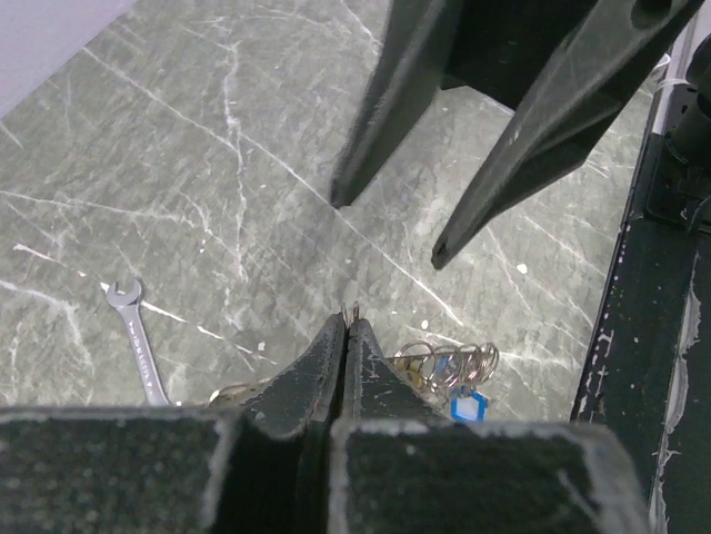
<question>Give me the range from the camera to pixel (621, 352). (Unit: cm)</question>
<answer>38.7 centimetres</answer>
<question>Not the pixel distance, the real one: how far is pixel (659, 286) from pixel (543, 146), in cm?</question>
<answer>36.1 centimetres</answer>
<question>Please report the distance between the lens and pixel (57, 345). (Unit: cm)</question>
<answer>43.3 centimetres</answer>
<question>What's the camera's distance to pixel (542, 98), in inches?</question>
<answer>4.7 inches</answer>
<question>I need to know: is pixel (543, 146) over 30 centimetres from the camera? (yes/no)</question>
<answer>no</answer>
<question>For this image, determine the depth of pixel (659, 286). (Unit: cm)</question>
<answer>41.3 centimetres</answer>
